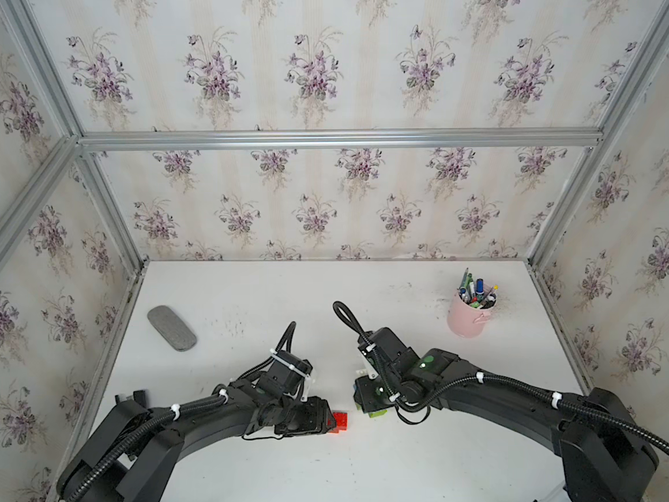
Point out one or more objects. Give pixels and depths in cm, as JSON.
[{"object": "grey oval eraser", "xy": [162, 317], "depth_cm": 105.4}, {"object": "pink pen cup", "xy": [464, 320], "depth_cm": 99.5}, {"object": "black stapler", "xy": [136, 396], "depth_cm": 92.8}]
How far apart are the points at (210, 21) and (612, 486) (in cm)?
97.0
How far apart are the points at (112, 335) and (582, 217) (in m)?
1.249
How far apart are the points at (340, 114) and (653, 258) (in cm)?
72.2
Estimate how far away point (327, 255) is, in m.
1.251
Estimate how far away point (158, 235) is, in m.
1.181
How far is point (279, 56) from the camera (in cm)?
86.3
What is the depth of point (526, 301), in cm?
113.9
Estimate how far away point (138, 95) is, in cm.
89.9
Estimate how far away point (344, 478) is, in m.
0.835
